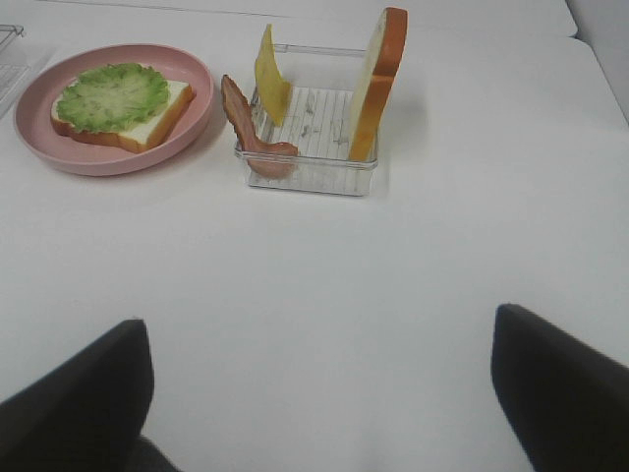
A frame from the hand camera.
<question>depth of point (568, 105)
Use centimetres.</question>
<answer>I'd estimate 57.2 centimetres.</answer>
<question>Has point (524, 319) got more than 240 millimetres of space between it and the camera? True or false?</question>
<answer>False.</answer>
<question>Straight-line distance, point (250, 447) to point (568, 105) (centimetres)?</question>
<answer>My estimate is 50.2 centimetres.</answer>
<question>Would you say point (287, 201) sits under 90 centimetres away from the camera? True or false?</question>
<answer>True.</answer>
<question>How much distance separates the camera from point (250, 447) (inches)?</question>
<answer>Its depth is about 12.9 inches.</answer>
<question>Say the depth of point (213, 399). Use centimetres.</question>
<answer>Roughly 34.9 centimetres.</answer>
